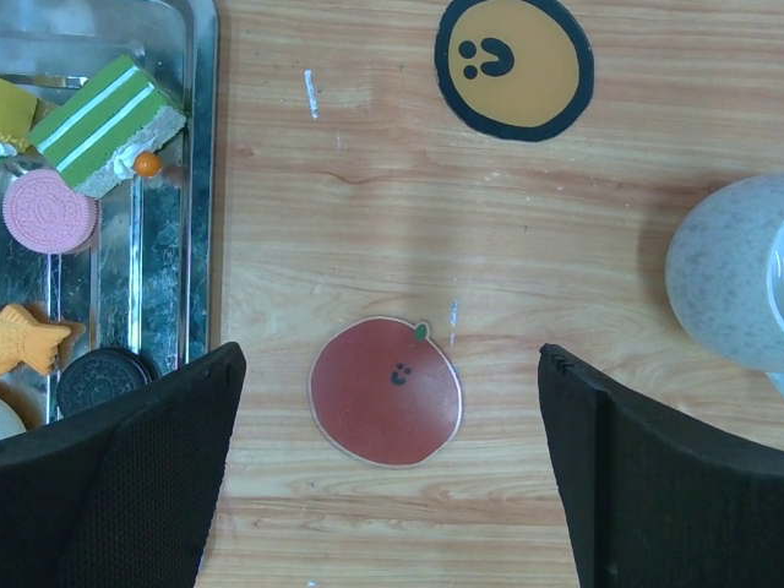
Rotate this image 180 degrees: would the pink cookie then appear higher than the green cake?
yes
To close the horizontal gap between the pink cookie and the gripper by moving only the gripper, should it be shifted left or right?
left
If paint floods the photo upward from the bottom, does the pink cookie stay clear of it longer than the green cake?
no
